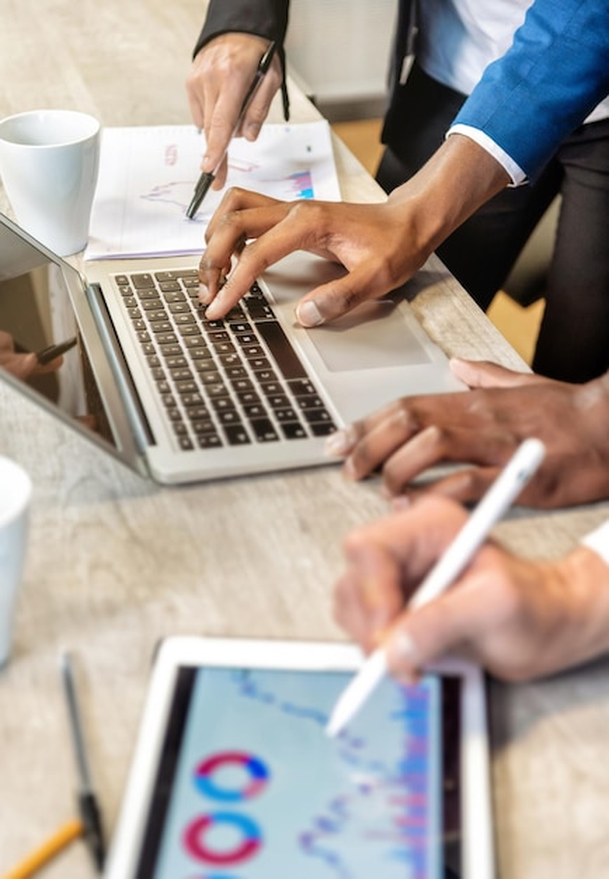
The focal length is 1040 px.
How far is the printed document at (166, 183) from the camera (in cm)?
118.4
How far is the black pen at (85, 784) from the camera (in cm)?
50.1
